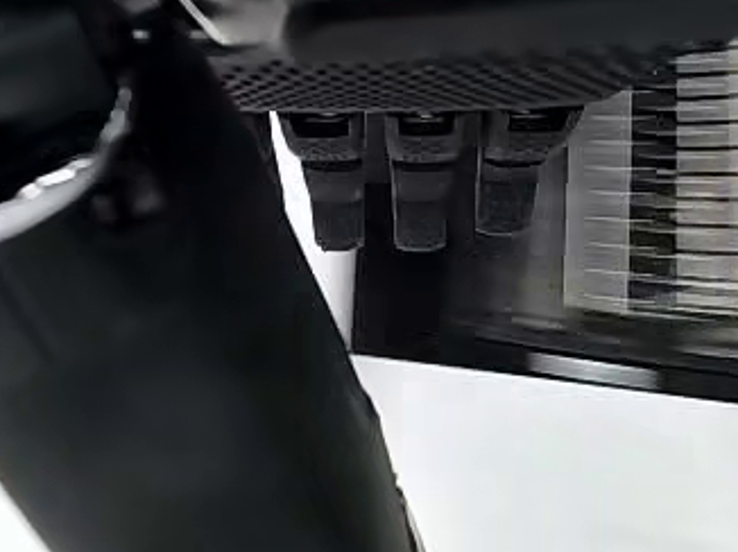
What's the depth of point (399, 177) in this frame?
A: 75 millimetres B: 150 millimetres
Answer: B
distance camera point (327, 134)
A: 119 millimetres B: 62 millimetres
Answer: A
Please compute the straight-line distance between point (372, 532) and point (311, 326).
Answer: 24 millimetres
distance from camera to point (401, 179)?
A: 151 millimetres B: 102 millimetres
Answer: A
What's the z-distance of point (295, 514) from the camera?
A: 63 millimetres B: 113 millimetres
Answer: A
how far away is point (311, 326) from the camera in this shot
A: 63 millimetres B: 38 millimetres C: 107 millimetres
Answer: A
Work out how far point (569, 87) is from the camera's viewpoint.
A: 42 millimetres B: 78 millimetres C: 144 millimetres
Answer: B
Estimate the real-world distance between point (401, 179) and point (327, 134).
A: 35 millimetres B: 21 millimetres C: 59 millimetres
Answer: A
